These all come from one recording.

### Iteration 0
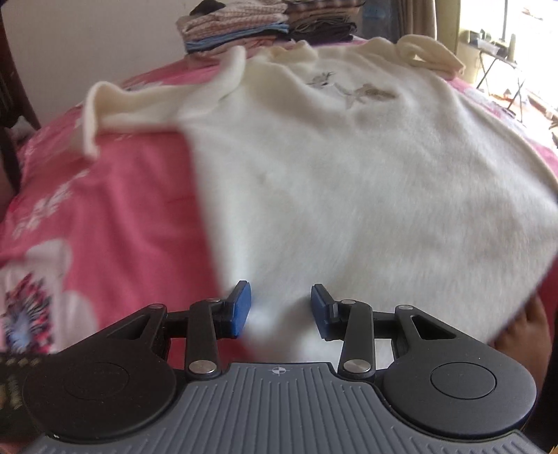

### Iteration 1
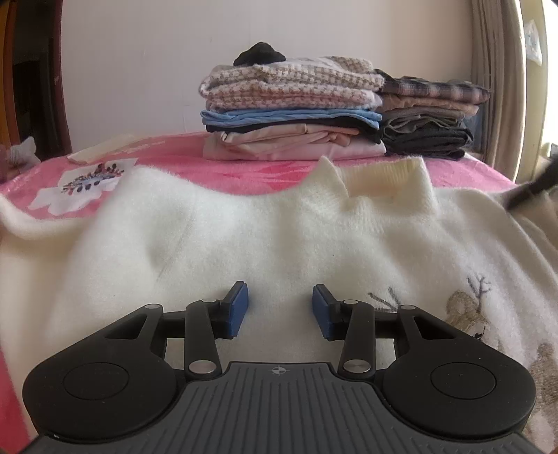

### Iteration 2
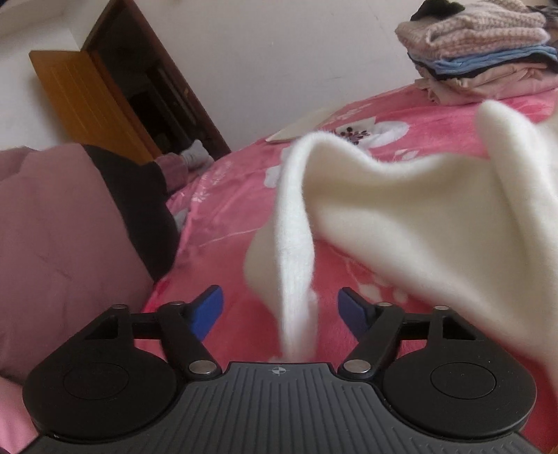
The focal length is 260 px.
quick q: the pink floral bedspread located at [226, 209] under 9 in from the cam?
No.
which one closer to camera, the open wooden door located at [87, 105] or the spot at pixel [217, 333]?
The spot at pixel [217, 333].
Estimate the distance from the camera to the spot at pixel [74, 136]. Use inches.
Approximately 47.7 in.
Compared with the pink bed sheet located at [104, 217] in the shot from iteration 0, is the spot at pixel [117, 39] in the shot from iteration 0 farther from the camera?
Yes.
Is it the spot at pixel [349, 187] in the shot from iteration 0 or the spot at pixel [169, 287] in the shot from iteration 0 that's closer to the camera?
The spot at pixel [169, 287] in the shot from iteration 0.
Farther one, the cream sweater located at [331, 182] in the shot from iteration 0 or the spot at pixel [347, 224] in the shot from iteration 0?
The cream sweater located at [331, 182] in the shot from iteration 0.
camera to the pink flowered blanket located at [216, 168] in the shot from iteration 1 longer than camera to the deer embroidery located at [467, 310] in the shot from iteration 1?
Yes.
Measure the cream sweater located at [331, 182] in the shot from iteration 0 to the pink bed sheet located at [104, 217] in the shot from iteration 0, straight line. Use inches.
Approximately 8.5 in.
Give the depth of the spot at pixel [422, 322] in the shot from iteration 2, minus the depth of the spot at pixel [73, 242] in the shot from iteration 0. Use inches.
-4.5 in.
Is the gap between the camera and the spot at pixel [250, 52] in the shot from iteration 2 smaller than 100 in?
Yes.
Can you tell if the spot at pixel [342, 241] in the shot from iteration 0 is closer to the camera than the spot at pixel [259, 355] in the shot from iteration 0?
No.
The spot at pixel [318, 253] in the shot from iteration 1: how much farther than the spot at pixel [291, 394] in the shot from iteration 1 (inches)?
Approximately 5.1 in.
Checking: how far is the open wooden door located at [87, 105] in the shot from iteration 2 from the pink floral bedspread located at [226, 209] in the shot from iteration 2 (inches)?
Approximately 70.1 in.
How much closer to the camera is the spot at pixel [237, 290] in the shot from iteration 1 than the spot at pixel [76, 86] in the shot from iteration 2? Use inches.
43.0 in.
